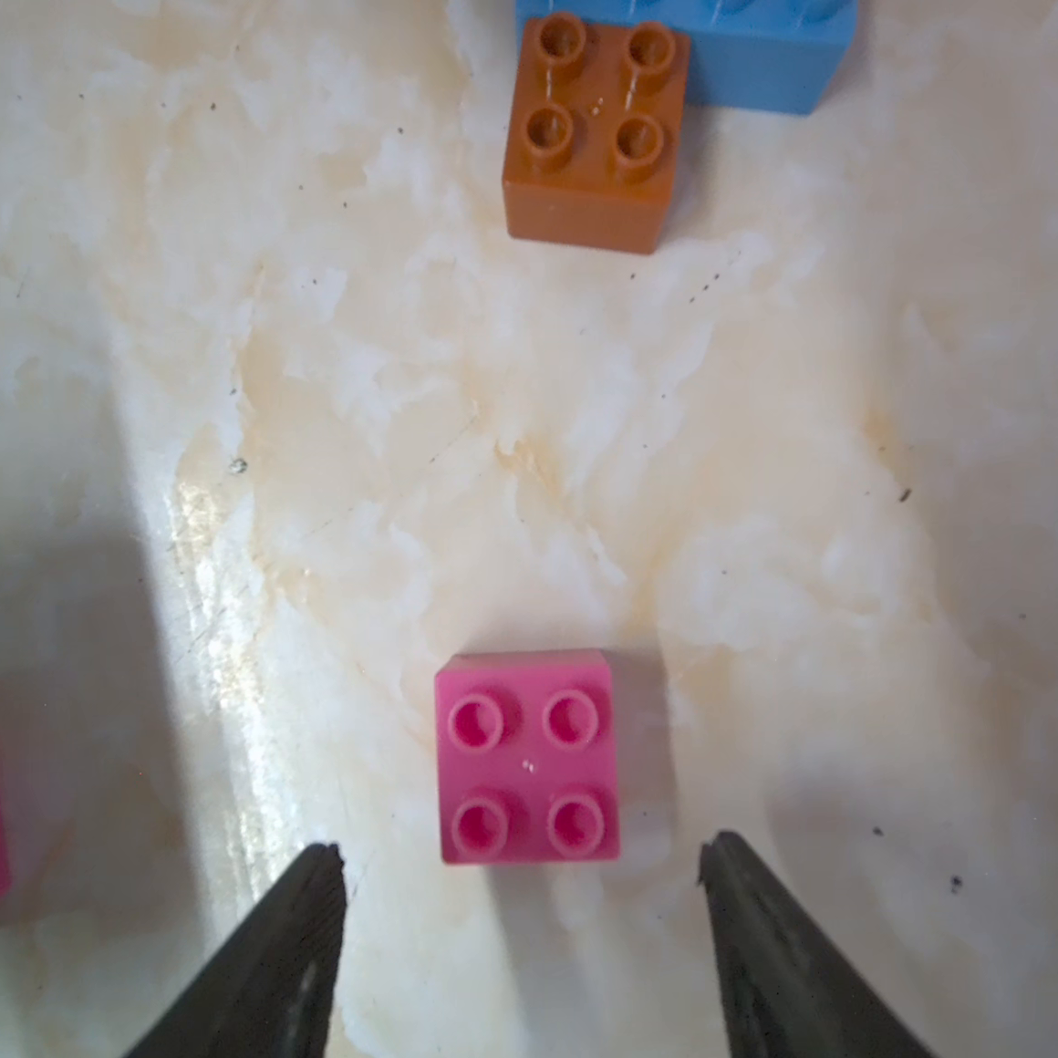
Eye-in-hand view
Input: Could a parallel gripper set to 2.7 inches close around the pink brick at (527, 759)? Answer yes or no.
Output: Yes
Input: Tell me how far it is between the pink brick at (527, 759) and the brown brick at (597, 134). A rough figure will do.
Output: Close to 4 inches.
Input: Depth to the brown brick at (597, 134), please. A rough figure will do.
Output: Depth: 5 inches.
